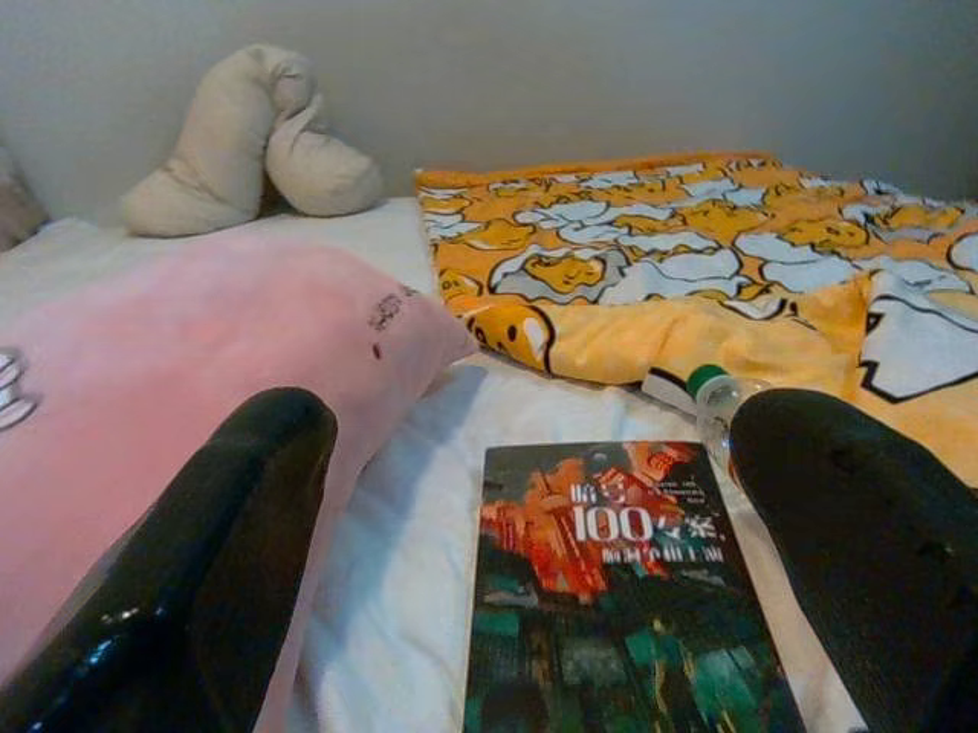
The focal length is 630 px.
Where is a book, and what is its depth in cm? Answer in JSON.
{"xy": [625, 613], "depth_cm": 29.7}
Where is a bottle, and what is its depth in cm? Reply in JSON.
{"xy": [717, 400], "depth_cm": 40.3}
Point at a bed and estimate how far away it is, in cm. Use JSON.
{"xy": [398, 613], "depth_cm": 31.6}
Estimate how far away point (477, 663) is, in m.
0.283
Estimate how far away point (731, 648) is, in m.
0.278
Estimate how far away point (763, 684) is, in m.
0.263
